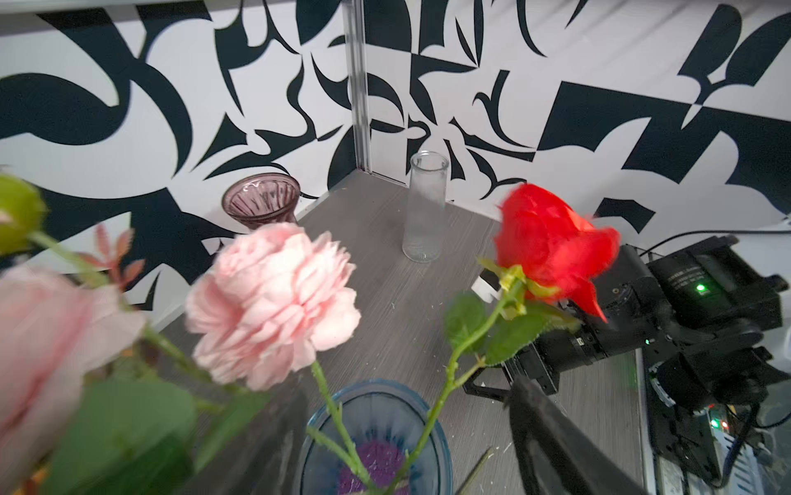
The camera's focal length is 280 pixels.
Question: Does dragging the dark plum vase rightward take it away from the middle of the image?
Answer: no

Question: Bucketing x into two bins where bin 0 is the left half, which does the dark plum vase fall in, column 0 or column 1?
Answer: column 0

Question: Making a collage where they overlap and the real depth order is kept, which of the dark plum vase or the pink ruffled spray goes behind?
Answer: the dark plum vase

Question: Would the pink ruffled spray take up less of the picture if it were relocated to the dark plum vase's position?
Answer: yes

